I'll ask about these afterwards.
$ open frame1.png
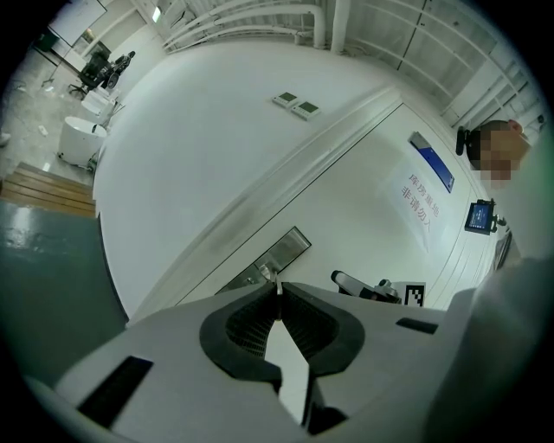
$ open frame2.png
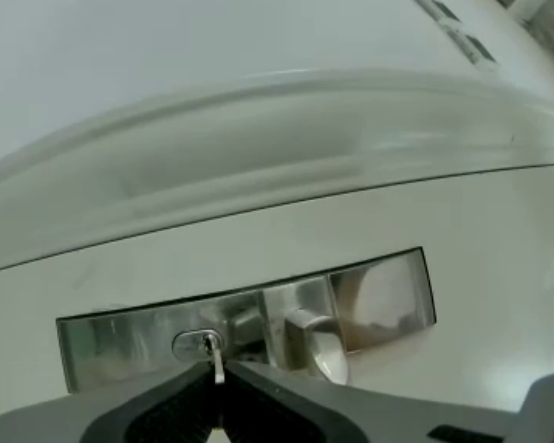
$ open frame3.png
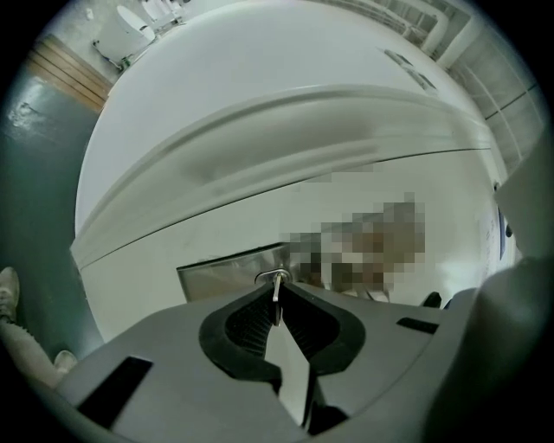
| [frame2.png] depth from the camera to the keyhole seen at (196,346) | 14.9 cm |
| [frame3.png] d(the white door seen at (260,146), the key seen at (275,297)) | 14.8 cm |
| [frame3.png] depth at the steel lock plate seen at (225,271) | 13.8 cm |
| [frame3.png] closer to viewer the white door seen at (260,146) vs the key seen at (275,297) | the key |
